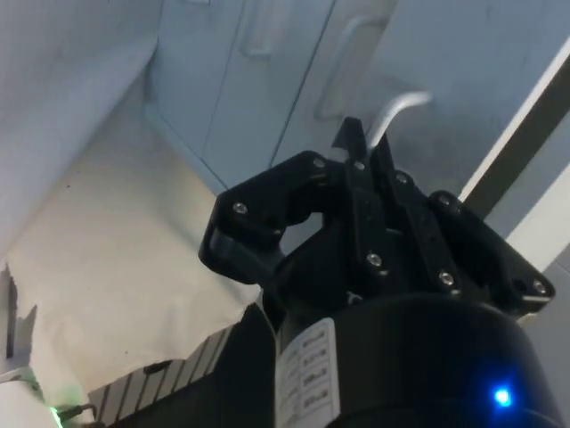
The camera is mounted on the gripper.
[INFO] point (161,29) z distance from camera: 47.4 cm
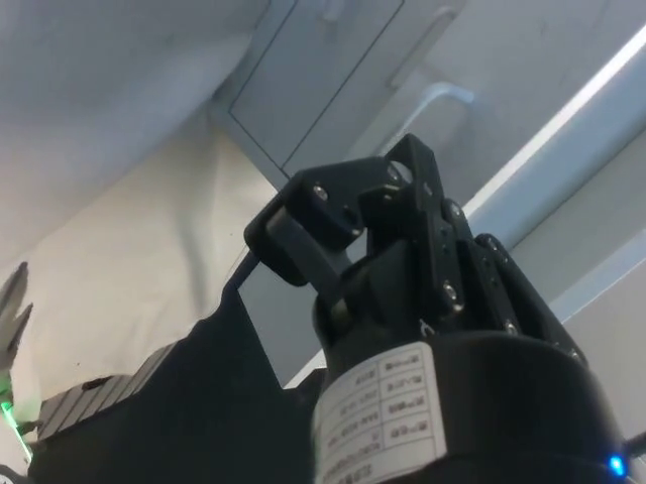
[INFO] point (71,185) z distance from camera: 49.5 cm
